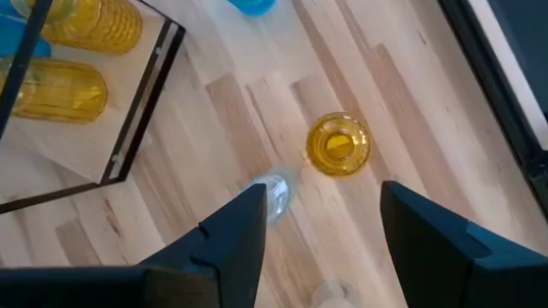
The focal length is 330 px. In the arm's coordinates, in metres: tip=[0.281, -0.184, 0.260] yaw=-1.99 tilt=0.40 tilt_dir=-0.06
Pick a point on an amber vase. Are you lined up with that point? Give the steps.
Amber vase: at (338, 147)
Spot straight below the gripper: (336, 163)
Error right in the picture: about 0.002 m
Error up in the picture: about 0.014 m
Picture right, in the arm's axes = (cos(yaw), sin(yaw)) = (cos(-1.99), sin(-1.99)) = (-0.407, -0.913)
Picture up, in the arm's axes = (-sin(yaw), cos(yaw)) = (0.913, -0.407)
Move = error right * picture right + error up * picture up = 0.002 * (-0.407, -0.913) + 0.014 * (0.913, -0.407) = (0.012, -0.008) m
New position = tip + move = (0.281, -0.184) + (0.012, -0.008) = (0.293, -0.192) m
Length of the move = sqrt(0.012^2 + (-0.008)^2) = 0.014 m
Lined up (within 0.02 m)? 0.014 < 0.02, so yes
